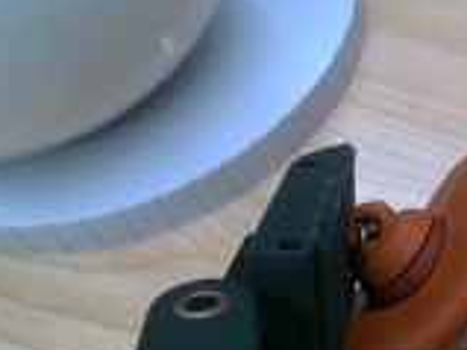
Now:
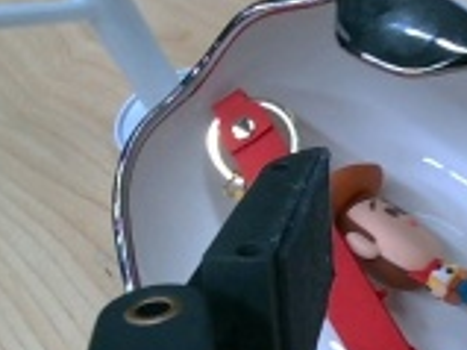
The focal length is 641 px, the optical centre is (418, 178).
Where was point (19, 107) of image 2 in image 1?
out of view
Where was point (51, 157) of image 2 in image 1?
out of view
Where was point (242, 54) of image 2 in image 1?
out of view
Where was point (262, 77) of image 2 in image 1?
out of view
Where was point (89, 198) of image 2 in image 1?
out of view
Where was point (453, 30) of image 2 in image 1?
out of view
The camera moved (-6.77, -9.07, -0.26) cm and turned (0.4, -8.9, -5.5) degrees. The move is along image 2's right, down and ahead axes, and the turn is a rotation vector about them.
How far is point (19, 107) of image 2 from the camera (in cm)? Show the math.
Same point in image 1: out of view, so can't triangulate
Estimated depth ~ 33.9 cm
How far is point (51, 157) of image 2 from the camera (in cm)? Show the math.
Same point in image 1: out of view, so can't triangulate
Estimated depth ~ 31.3 cm
